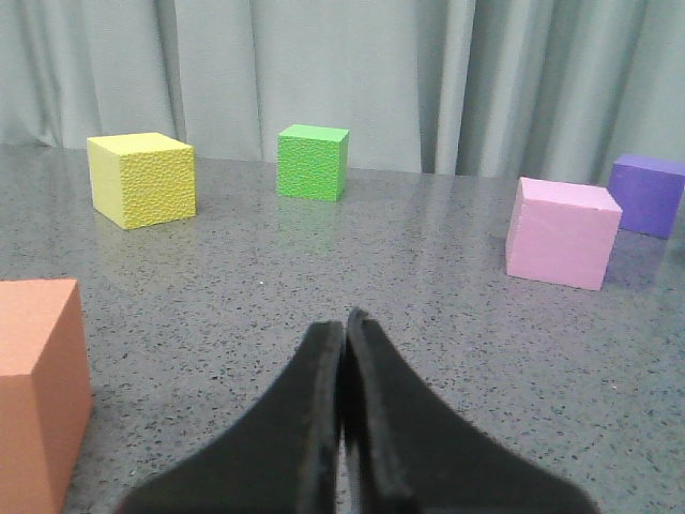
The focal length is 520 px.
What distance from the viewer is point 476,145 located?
665mm

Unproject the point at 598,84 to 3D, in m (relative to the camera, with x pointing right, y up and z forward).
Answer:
(0.299, 0.175, 0.620)

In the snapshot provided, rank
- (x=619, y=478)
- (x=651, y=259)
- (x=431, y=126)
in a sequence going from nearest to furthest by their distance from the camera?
(x=619, y=478), (x=651, y=259), (x=431, y=126)

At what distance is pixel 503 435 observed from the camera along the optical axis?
0.23 metres

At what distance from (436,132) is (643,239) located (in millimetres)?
264

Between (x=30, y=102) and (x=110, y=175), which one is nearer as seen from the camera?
(x=110, y=175)

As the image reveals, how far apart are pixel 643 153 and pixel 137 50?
618 mm

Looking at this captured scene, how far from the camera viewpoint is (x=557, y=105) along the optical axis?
2.125ft

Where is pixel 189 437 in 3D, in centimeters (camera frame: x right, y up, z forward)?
(-6.2, -8.3, 21.4)

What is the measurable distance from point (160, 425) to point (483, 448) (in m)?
0.18

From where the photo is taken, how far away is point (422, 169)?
65.5cm

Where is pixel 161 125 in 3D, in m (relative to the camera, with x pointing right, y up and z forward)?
(-0.214, 0.126, 0.618)

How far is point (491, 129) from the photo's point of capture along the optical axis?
64.8 cm

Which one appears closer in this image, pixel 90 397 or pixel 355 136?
pixel 90 397

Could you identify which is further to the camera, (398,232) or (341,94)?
(341,94)

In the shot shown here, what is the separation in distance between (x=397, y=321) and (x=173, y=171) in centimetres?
22.3

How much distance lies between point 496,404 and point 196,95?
1.592 ft

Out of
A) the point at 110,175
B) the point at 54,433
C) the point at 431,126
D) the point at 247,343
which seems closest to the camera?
the point at 54,433

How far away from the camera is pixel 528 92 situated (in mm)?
647

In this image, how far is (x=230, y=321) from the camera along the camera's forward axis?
0.973ft

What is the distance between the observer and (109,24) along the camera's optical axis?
567 millimetres

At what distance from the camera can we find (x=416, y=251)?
412 millimetres

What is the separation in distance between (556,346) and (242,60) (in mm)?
452
